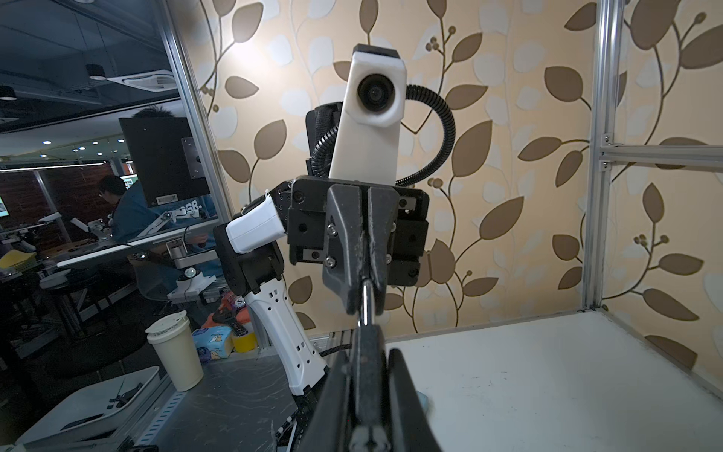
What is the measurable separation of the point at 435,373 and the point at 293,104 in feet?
2.399

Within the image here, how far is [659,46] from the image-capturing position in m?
0.525

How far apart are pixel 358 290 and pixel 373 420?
5.6cm

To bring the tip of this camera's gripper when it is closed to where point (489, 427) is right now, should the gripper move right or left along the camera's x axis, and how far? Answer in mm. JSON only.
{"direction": "right", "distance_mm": 232}

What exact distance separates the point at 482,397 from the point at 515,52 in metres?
0.765

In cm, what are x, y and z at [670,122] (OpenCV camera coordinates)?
(61.9, -18.8, 52.3)

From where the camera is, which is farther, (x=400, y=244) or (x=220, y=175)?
(x=220, y=175)

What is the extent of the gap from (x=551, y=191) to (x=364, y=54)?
0.771m

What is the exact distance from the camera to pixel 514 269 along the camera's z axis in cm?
77.4

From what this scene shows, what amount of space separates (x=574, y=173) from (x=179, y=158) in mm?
1136

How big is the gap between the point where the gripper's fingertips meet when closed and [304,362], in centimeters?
43.2

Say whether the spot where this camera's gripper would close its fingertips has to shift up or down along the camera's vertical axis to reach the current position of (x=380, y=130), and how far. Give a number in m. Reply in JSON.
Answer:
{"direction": "up", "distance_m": 0.106}

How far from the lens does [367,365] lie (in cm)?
8.0

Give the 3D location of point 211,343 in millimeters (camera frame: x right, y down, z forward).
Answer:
(-498, 363, 790)

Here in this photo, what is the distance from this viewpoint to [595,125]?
66.3 centimetres

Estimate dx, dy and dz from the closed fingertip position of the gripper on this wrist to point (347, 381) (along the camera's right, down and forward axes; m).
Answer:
(-0.006, -0.006, -0.020)

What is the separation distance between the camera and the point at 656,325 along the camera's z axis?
60.6 cm

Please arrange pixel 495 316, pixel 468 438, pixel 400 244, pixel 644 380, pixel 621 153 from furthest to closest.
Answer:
pixel 495 316 → pixel 621 153 → pixel 644 380 → pixel 468 438 → pixel 400 244

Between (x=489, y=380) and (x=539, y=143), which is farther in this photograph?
(x=539, y=143)

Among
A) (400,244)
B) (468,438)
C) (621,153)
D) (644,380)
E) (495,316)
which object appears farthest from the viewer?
(495,316)

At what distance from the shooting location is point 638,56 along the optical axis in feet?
1.865

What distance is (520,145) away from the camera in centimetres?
68.6

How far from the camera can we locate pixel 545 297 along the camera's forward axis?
0.797 meters

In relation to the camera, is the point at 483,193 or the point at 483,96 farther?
the point at 483,193

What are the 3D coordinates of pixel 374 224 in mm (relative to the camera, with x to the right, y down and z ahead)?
(2, 2, 143)

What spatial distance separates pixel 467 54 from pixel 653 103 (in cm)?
41.0

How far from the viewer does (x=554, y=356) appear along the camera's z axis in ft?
2.018
